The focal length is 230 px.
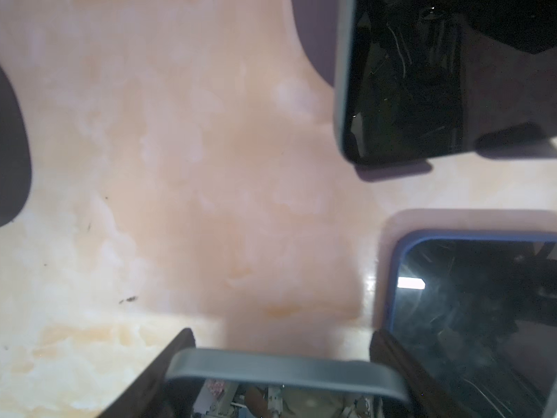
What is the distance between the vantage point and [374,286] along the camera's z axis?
0.334ft

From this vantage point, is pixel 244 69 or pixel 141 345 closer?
pixel 244 69

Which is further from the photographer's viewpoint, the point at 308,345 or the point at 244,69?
the point at 308,345

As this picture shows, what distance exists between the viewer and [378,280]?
0.332 ft

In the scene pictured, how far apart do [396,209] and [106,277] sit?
0.438ft

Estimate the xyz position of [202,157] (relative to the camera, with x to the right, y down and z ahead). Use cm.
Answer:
(-3.1, -2.0, 9.6)

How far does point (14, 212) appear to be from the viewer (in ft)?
0.350

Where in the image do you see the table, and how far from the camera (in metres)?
[173, 181], 0.099 metres

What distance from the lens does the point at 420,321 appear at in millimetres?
94

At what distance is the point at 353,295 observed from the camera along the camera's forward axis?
10.3cm

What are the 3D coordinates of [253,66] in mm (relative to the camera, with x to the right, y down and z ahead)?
(-9, -49, 87)

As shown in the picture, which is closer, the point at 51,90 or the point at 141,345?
the point at 51,90

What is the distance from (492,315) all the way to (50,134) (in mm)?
192

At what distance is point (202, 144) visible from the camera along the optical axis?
0.094m

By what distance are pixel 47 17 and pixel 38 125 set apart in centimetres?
3.8

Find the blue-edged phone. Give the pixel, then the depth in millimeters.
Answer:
(492, 289), 89 millimeters

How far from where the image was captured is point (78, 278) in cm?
11.3

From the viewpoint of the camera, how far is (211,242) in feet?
0.339

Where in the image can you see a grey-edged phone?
[282, 369]

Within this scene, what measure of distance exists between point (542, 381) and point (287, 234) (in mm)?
122
